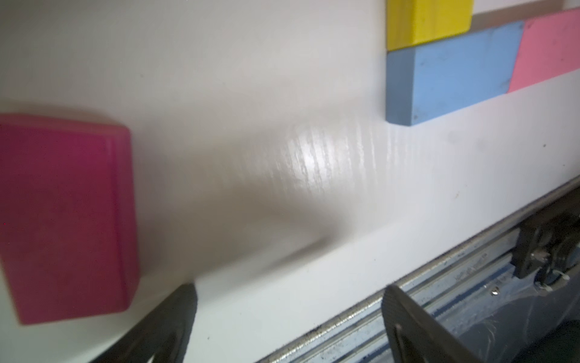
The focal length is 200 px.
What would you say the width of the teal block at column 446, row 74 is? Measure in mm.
~30 millimetres
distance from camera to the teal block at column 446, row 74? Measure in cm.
~8.2 centimetres
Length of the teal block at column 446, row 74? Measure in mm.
~60 millimetres
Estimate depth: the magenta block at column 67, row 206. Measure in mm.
~56 millimetres
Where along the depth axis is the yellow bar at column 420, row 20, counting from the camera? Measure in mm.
~72 millimetres
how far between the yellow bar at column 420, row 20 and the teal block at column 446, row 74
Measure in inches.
~0.9 inches
